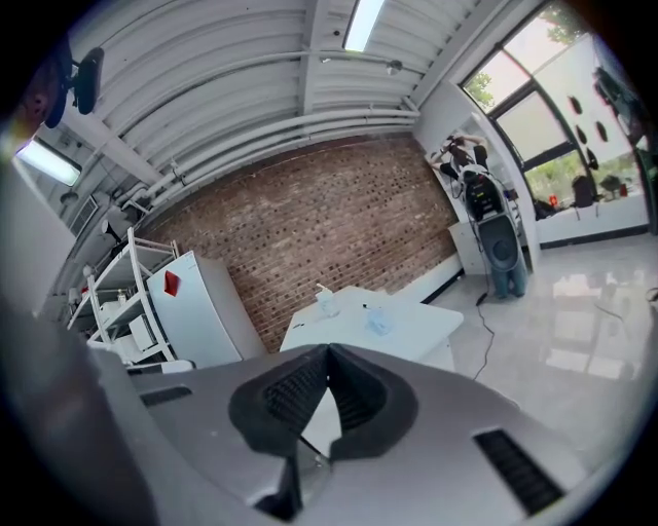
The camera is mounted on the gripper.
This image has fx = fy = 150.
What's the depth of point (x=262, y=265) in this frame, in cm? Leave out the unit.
163
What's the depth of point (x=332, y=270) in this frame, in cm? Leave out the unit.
176
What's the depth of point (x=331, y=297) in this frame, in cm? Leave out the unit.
89
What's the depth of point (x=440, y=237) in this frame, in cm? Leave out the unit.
208
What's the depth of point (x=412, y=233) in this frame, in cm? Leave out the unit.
199
